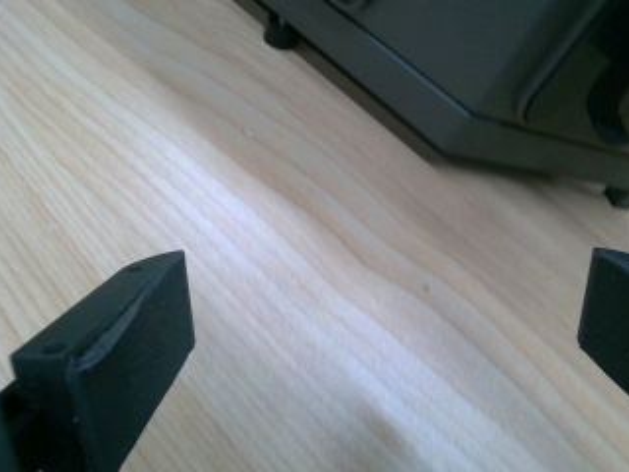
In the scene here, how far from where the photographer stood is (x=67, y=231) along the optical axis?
151mm

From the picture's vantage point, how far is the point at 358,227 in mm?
185

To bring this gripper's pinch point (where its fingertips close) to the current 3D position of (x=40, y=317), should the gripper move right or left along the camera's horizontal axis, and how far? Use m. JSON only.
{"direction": "left", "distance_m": 0.098}

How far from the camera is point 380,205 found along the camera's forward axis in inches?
7.74

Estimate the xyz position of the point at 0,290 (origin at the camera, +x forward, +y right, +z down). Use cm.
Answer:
(13.5, -9.4, 1.6)

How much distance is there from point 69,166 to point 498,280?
18.3 centimetres

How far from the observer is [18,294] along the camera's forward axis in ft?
0.44

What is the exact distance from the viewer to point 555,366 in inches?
6.70

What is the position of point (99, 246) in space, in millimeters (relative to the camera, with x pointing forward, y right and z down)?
(151, -73, 4)

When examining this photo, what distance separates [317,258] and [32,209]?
0.10 meters

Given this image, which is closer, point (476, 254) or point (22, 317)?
point (22, 317)

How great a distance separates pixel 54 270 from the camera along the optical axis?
0.467 feet

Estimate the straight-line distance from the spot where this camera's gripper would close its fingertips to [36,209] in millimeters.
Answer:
121

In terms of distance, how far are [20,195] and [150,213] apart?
42mm

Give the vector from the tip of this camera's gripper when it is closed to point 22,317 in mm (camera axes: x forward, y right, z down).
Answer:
(20, -103, 16)

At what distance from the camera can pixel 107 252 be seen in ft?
0.49

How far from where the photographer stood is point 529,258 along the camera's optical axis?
8.00 inches

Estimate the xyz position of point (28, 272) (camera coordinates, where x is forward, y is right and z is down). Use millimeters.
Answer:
(140, -90, 11)

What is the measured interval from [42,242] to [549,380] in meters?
0.19

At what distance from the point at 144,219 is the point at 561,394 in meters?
0.18

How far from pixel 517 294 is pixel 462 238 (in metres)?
0.04

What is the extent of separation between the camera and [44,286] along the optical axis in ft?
0.46
